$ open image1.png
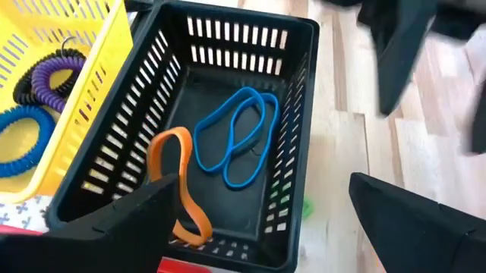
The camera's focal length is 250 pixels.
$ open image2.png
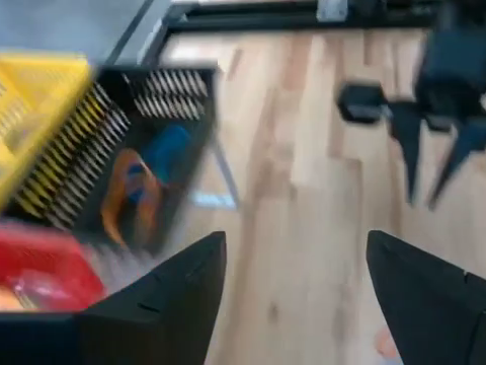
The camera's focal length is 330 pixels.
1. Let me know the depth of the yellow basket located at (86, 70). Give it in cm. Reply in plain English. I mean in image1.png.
Measured from the camera, the yellow basket located at (86, 70) is 14.2 cm away.
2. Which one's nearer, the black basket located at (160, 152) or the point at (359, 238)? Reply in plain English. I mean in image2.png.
In the depth comparison of the black basket located at (160, 152) and the point at (359, 238), the closer one is the black basket located at (160, 152).
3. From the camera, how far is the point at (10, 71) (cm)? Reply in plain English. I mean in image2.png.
The estimated depth of the point at (10, 71) from the camera is 32.7 cm.
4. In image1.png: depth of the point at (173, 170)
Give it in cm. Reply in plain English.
The estimated depth of the point at (173, 170) from the camera is 18.2 cm.
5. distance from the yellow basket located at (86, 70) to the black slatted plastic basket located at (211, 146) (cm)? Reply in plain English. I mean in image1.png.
The vector from the yellow basket located at (86, 70) to the black slatted plastic basket located at (211, 146) has a length of 9.4 cm.
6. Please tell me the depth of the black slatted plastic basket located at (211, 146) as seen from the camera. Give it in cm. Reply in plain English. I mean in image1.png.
From the lens, the black slatted plastic basket located at (211, 146) is about 19.0 cm away.
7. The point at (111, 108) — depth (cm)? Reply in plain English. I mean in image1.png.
The picture puts the point at (111, 108) at a depth of 14.0 cm.
